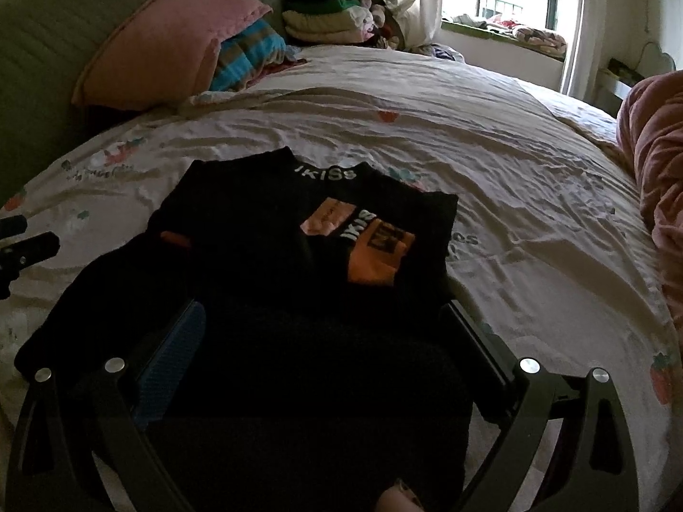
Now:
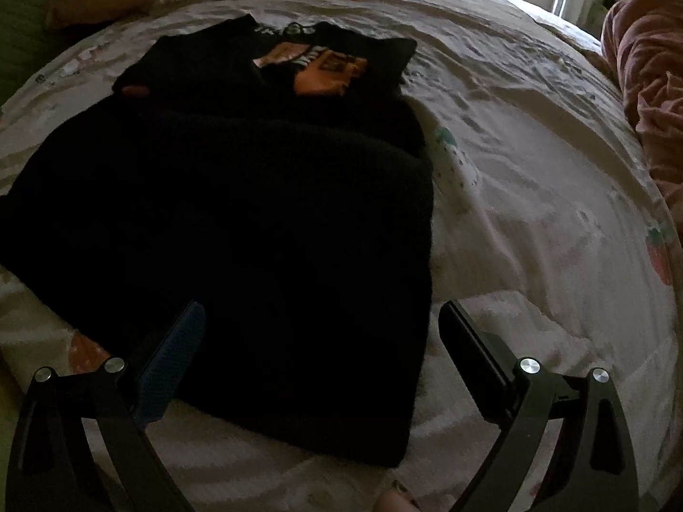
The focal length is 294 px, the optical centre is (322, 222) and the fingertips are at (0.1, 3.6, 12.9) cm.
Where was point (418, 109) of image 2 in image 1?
[460, 293]
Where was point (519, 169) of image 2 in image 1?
[546, 348]
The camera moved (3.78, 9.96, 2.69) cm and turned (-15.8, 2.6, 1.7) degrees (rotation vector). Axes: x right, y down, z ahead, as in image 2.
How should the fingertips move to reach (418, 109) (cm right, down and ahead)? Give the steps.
In image 1: (460, 293)
Lens distortion: too large to triangulate
Depth ≈ 24.3 cm
Right of the camera ≈ 8.8 cm
Down from the camera ≈ -10.2 cm
Offset = (right, down, depth) - fingertips = (8.8, -10.2, 24.3) - (0.1, 3.6, 12.9) = (8.7, -13.8, 11.4) cm
Would the fingertips close on that exact spot? no
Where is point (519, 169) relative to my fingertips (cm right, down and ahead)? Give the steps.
In image 1: (546, 348)
Lens distortion: too large to triangulate
Depth ≈ 21.3 cm
Right of the camera ≈ 17.4 cm
Down from the camera ≈ -4.6 cm
Offset = (right, down, depth) - fingertips = (17.4, -4.6, 21.3) - (0.1, 3.6, 12.9) = (17.3, -8.2, 8.4) cm
Would the fingertips close on that exact spot? no
